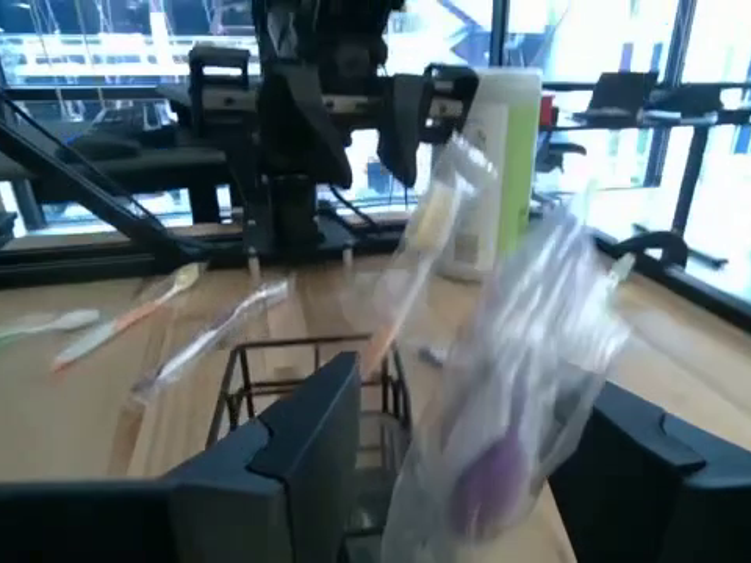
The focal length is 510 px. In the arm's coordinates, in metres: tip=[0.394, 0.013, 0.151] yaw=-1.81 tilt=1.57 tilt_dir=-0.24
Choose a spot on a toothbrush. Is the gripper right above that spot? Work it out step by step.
Toothbrush: pixel (91, 341)
Where the gripper would land: below the picture
Offset right in the picture ≈ -0.274 m
Offset up in the picture ≈ 0.278 m
Picture right, in the arm's axes = (cos(yaw), sin(yaw)) = (cos(-1.81), sin(-1.81)) = (-0.237, -0.972)
Picture up, in the arm's axes = (-sin(yaw), cos(yaw)) = (0.972, -0.237)
Move = offset right × picture right + offset up × picture up = -0.274 × (-0.237, -0.972) + 0.278 × (0.972, -0.237) = (0.335, 0.200) m
New position = tip + move = (0.394, 0.013) + (0.335, 0.200) = (0.729, 0.213) m
Length of the move = √(0.335² + 0.200²) = 0.390 m
Lined up (within 0.02 m)? 0.390 ≥ 0.02, so no
